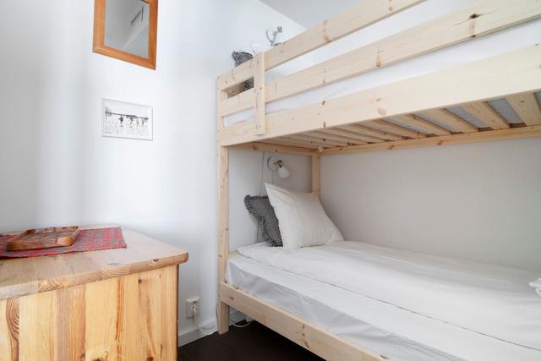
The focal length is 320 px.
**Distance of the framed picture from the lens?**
1.68 m

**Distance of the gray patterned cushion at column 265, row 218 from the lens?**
2.12 m

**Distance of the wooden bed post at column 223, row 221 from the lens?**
1.99 m

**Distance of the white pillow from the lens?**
2.01 m

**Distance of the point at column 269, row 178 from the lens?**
2.40 m

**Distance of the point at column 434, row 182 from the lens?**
2.02 m

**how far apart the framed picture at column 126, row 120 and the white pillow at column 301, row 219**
1.16 m

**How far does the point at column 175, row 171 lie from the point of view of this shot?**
1.86 m

